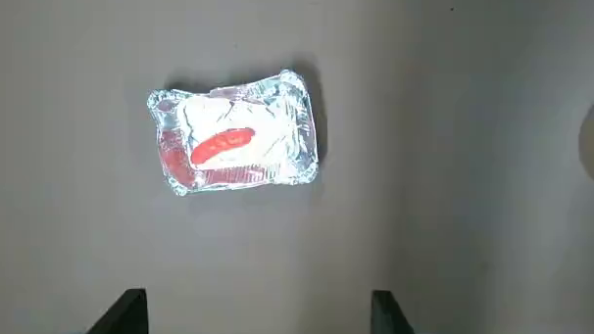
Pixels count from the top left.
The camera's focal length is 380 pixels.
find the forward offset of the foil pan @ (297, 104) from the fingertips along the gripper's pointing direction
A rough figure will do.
15 inches along the approach axis.
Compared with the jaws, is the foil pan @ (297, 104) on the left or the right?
Easy: right.
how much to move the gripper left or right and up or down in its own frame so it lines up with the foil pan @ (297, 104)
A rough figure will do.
It's 1 inch to the right and 4 inches up.
